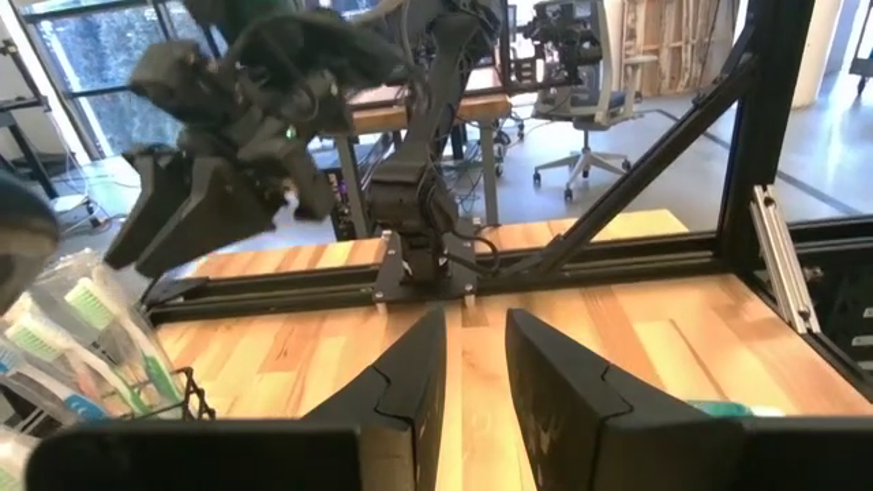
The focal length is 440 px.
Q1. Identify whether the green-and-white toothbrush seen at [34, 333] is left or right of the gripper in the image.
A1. left

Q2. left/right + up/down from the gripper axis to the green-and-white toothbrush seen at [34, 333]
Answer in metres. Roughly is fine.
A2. 0.24 metres left, then 0.08 metres down

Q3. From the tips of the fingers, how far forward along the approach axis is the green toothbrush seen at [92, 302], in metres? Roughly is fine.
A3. about 0.15 metres

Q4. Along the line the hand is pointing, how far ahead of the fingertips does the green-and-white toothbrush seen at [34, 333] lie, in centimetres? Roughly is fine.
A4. about 12 centimetres

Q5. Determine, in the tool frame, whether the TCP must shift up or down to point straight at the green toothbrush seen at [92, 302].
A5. down

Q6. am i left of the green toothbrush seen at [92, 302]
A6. no

